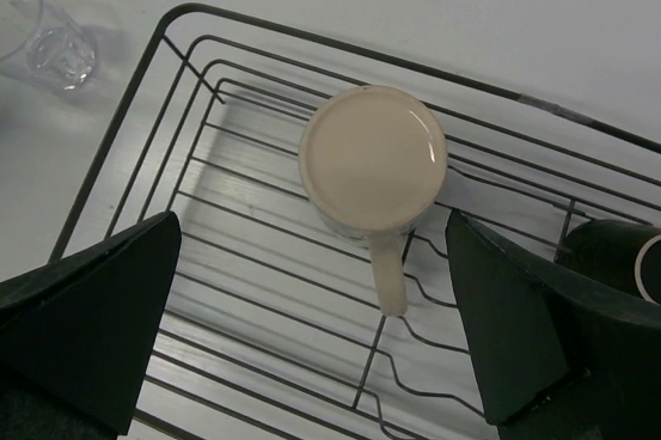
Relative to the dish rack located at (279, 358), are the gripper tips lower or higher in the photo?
higher
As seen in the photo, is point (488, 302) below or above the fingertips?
below
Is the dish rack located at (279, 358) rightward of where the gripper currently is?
no
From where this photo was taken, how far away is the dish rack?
37.4 centimeters
